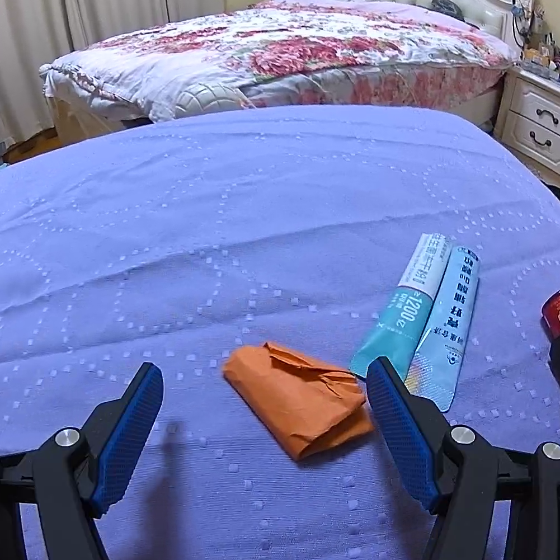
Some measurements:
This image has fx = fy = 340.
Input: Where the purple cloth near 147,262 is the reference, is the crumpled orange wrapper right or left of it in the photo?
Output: right
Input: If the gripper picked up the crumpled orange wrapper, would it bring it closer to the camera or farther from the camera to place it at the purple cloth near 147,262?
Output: farther
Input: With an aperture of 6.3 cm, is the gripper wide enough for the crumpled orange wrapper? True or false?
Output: true
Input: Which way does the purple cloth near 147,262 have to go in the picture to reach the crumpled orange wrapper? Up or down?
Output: down
